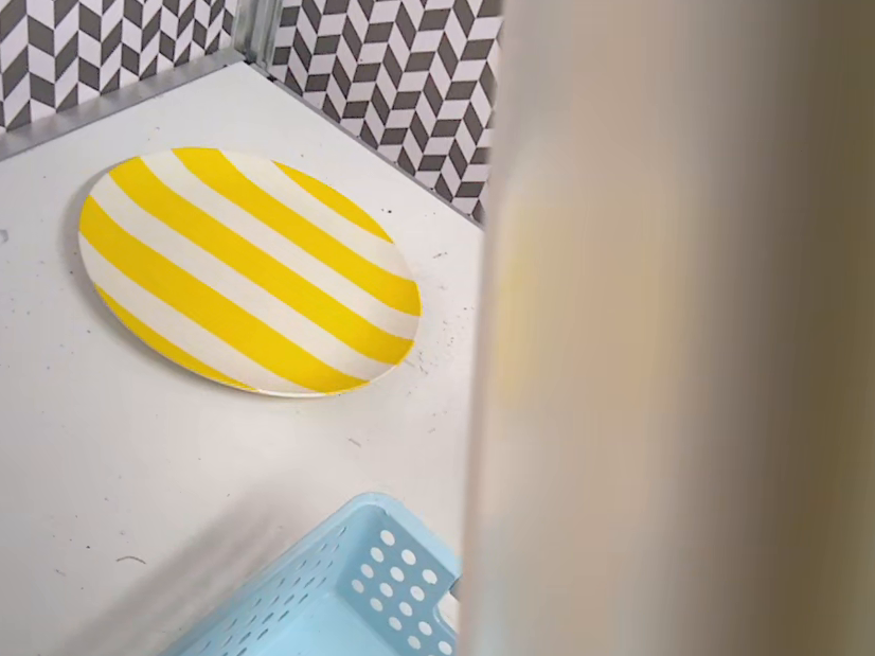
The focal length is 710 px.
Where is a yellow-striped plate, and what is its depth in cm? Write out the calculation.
Position in the image: (253, 277)
Endpoints: (82, 209), (414, 335)
Size in pixels = √((414 - 82)² + (335 - 209)²) = 355 px
Physical size ≈ 26.8 cm
Depth = focal length × physical size / size in pixels = 710 × 26.8 / 355 = 53.6 cm
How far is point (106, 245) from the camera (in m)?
0.518
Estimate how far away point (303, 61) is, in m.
0.774
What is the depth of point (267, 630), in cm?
39.3
